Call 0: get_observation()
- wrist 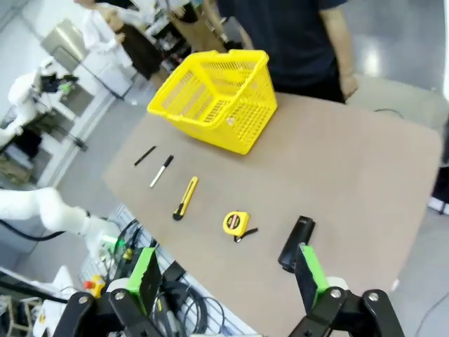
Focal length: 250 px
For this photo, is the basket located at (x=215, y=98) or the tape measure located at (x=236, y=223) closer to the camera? The tape measure
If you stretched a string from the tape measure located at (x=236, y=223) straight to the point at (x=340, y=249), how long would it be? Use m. 0.256 meters
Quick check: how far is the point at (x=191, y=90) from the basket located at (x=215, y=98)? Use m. 0.104 meters
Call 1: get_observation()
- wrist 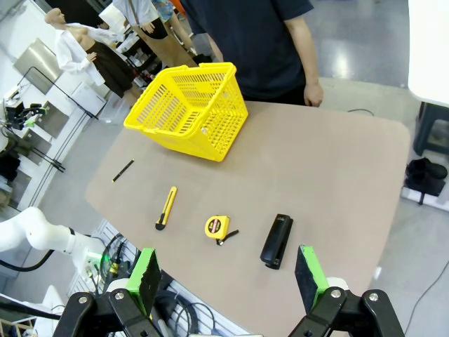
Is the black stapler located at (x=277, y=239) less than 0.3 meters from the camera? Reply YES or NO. NO
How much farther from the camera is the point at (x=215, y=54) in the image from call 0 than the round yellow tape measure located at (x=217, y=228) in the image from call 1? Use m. 0.097 meters
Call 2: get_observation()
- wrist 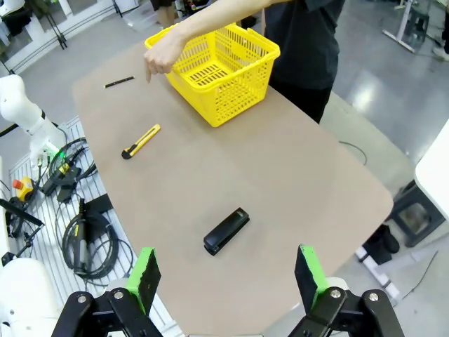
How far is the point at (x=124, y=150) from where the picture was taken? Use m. 0.707 meters
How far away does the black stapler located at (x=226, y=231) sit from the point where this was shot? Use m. 0.527 meters
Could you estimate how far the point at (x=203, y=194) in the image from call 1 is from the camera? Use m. 0.733 meters
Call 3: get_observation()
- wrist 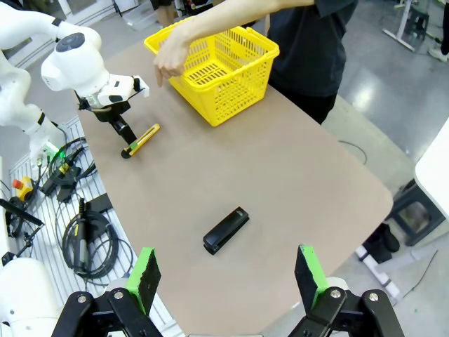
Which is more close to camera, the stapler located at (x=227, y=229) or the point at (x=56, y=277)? The stapler located at (x=227, y=229)
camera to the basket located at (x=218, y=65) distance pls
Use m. 0.850 meters
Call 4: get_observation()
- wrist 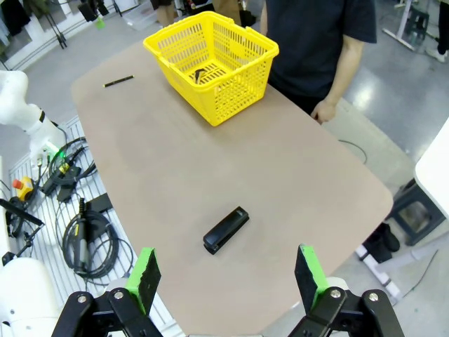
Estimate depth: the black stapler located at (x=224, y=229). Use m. 0.530 meters
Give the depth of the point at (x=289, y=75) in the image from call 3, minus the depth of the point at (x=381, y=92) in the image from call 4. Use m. -1.082 meters
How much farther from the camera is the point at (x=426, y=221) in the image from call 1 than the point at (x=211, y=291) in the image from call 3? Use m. 0.543 meters
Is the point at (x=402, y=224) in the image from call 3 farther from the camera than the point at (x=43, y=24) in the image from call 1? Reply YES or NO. NO
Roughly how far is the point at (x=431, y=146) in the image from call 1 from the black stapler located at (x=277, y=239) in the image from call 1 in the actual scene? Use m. 1.293 meters
